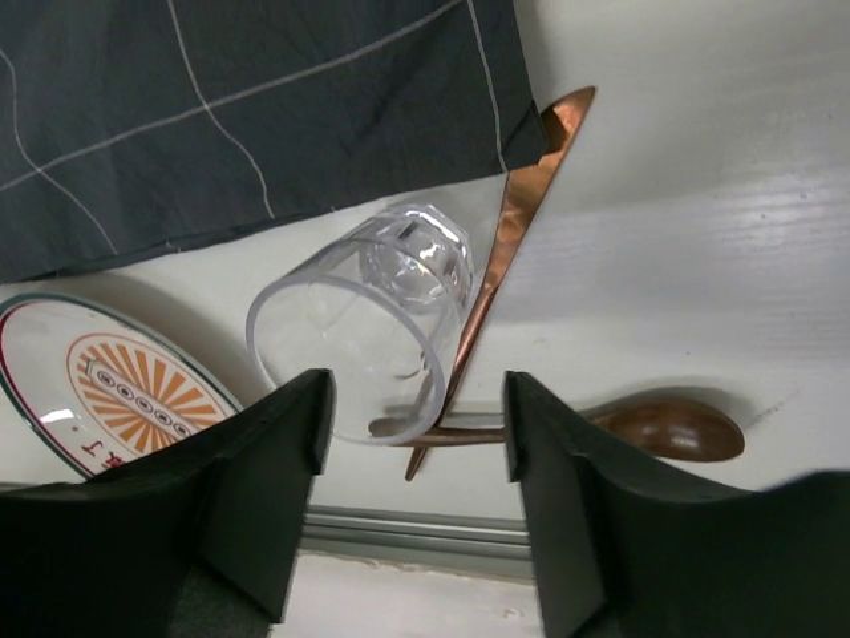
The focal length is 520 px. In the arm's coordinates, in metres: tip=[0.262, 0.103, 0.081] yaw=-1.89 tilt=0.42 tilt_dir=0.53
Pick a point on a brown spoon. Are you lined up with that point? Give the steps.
Brown spoon: pixel (664, 428)
Spot straight below the gripper: (479, 271)
Error right in the picture ≈ 0.080 m
Error up in the picture ≈ -0.053 m
Picture right, in the arm's axes = (cos(yaw), sin(yaw)) = (cos(-1.89), sin(-1.89)) = (-0.314, -0.949)
Picture up, in the arm's axes = (-sin(yaw), cos(yaw)) = (0.949, -0.314)
Move = error right · picture right + error up · picture up = 0.080 · (-0.314, -0.949) + (-0.053) · (0.949, -0.314) = (-0.075, -0.059) m
Goal = tip + move = (0.262, 0.103) + (-0.075, -0.059) = (0.187, 0.044) m
Distance to move = √((-0.075)² + (-0.059)²) = 0.095 m
Lined up (within 0.02 m)? 0.095 ≥ 0.02, so no
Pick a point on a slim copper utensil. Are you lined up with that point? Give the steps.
Slim copper utensil: pixel (511, 226)
Spot straight below the gripper: (479, 271)
Error right in the picture ≈ 0.011 m
Error up in the picture ≈ 0.021 m
Picture right, in the arm's axes = (cos(yaw), sin(yaw)) = (cos(-1.89), sin(-1.89)) = (-0.314, -0.949)
Picture up, in the arm's axes = (-sin(yaw), cos(yaw)) = (0.949, -0.314)
Move = error right · picture right + error up · picture up = 0.011 · (-0.314, -0.949) + 0.021 · (0.949, -0.314) = (0.016, -0.017) m
Goal = tip + move = (0.262, 0.103) + (0.016, -0.017) = (0.278, 0.086) m
Distance to move = √(0.016² + (-0.017)²) = 0.023 m
Lined up (within 0.02 m)? 0.023 ≥ 0.02, so no
